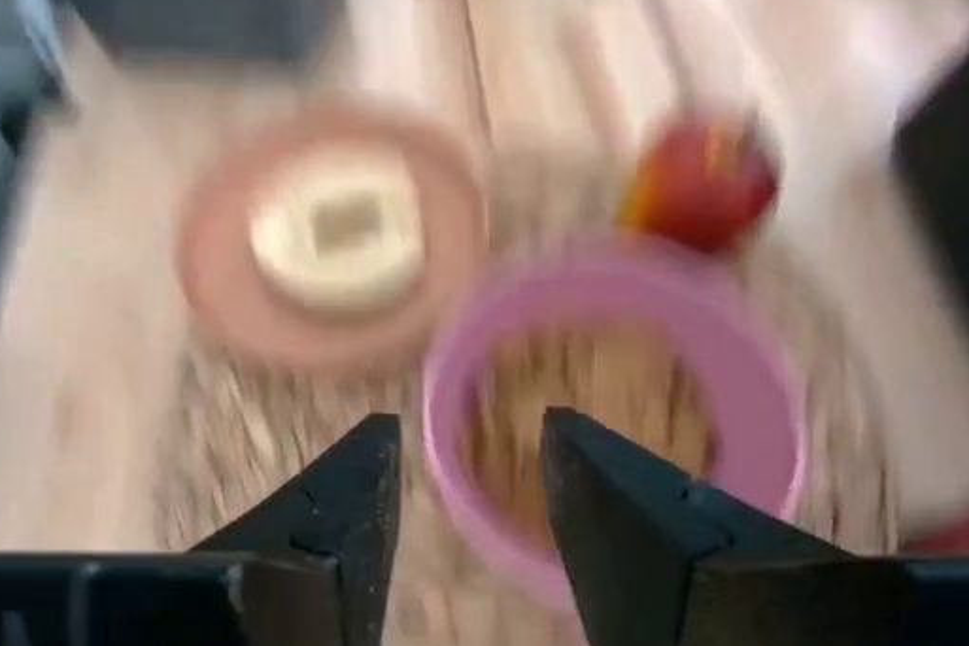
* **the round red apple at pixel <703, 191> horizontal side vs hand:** Right.
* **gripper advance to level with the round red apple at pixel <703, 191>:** 8 inches.
